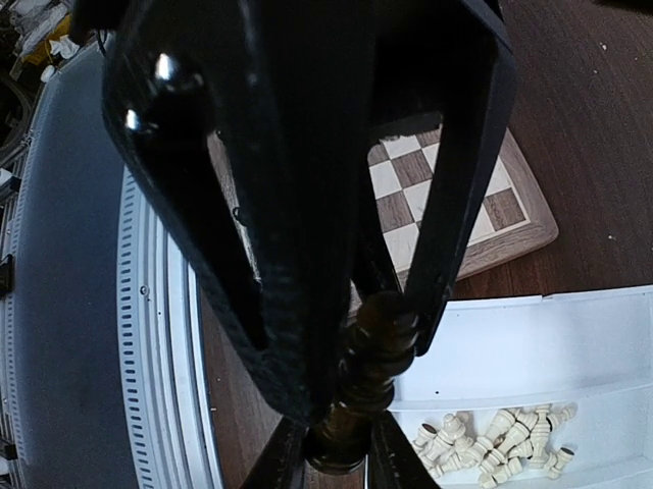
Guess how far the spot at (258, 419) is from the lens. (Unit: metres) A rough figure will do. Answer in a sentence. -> The scene depth at the spot at (258, 419) is 0.29 metres.
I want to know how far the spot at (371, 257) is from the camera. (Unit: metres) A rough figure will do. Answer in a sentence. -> The camera sees the spot at (371, 257) at a depth of 0.09 metres.
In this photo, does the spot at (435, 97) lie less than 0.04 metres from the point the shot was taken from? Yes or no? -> no
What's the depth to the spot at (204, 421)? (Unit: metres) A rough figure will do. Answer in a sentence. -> The z-distance from the camera to the spot at (204, 421) is 0.31 metres.
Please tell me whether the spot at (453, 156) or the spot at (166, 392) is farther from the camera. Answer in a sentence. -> As for the spot at (453, 156) and the spot at (166, 392), the farther away is the spot at (166, 392).
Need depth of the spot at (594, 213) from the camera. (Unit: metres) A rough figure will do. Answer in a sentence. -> The camera sees the spot at (594, 213) at a depth of 0.26 metres.
